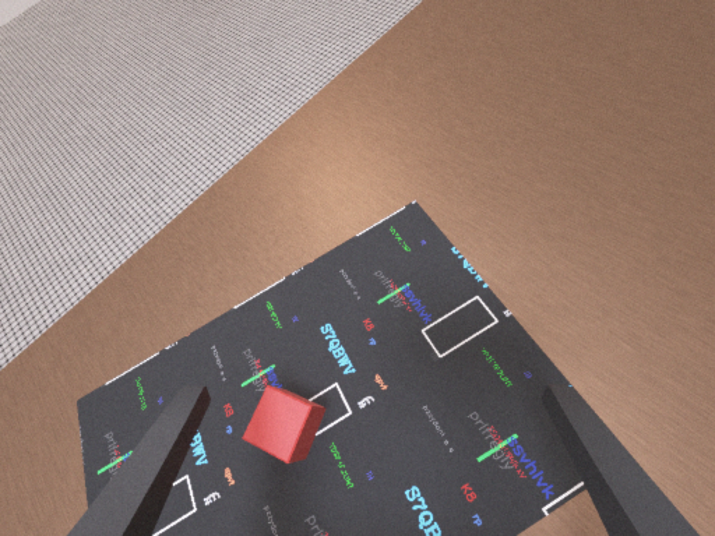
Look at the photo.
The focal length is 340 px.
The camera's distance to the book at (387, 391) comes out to 15.8 cm.
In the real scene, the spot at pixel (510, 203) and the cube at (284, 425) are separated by 19.3 cm, point to point.
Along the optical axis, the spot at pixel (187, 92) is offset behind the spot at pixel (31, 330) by 50.7 cm.
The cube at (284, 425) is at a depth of 13.9 cm.
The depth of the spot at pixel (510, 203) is 22.7 cm.
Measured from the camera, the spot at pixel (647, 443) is 16.0 cm away.
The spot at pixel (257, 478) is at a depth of 15.3 cm.
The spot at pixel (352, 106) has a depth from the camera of 29.6 cm.
